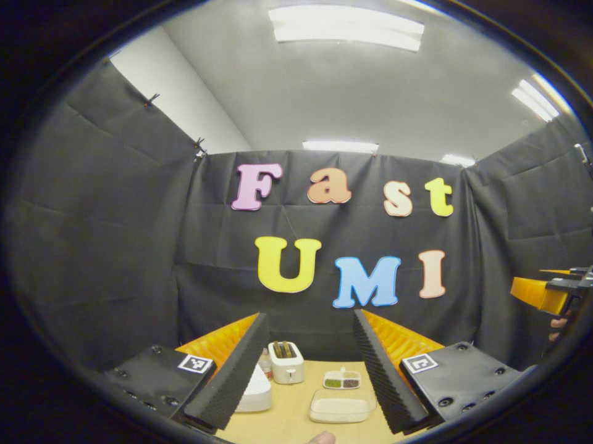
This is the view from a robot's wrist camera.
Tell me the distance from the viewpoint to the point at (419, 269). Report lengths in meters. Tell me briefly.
The point at (419, 269) sits 0.772 m from the camera.
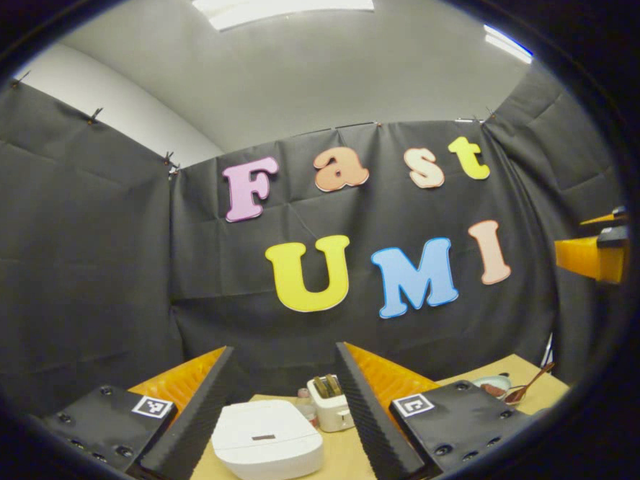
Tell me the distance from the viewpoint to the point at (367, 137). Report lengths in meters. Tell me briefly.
The point at (367, 137) sits 1.085 m from the camera.
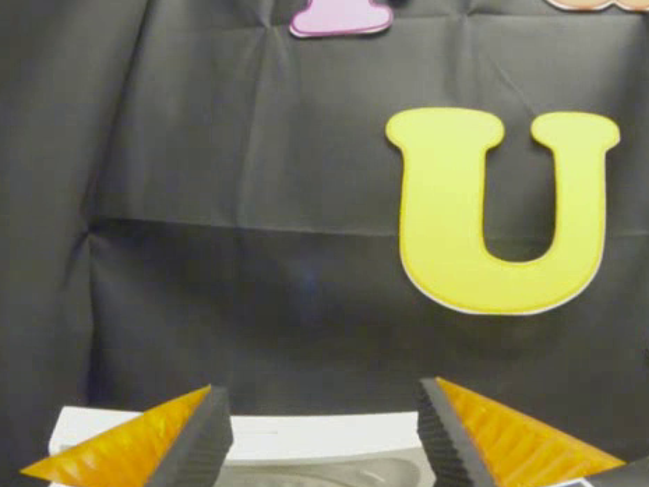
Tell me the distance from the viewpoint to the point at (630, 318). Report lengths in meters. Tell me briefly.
The point at (630, 318) sits 0.545 m from the camera.
